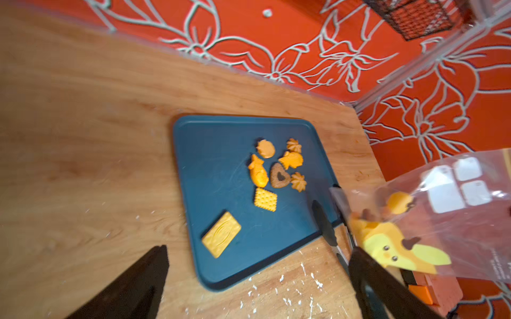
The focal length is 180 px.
Question: Does the gripper move toward the brown heart cookie at (279, 177) when it travels right?
Answer: Yes.

Question: What's the sideways direction that gets the gripper in line with the blue tray at (215, 142)?
Answer: Left.

